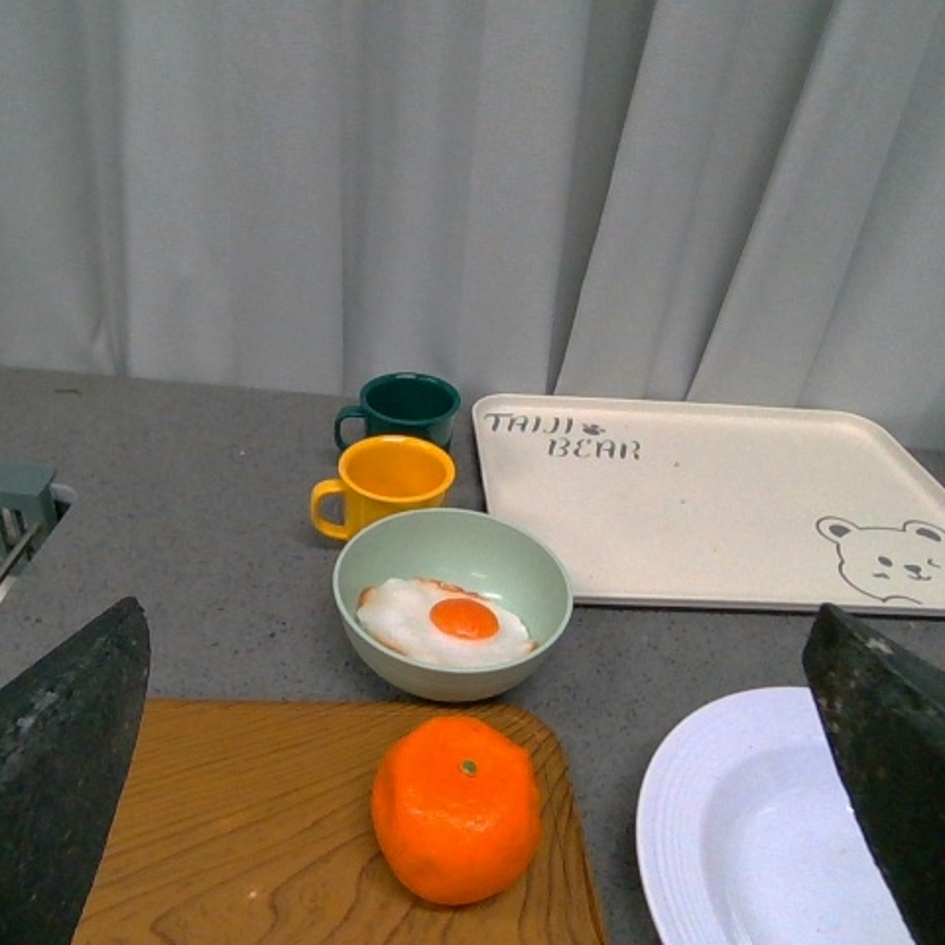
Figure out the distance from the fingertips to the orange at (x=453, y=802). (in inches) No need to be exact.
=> 9 in
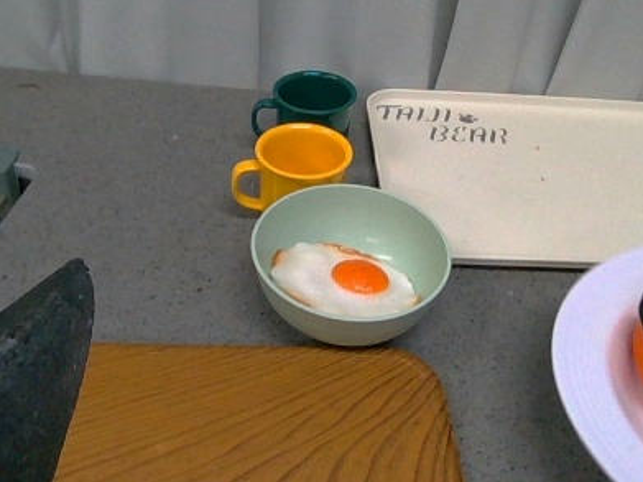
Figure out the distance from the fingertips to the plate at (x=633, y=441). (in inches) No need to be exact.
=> 12 in
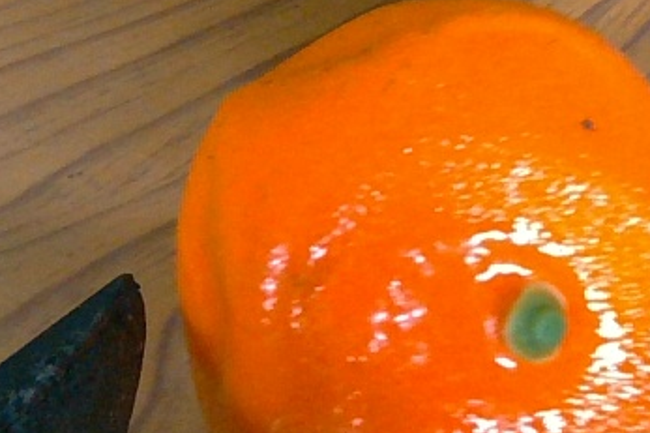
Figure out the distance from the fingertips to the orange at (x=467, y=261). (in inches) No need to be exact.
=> 1 in
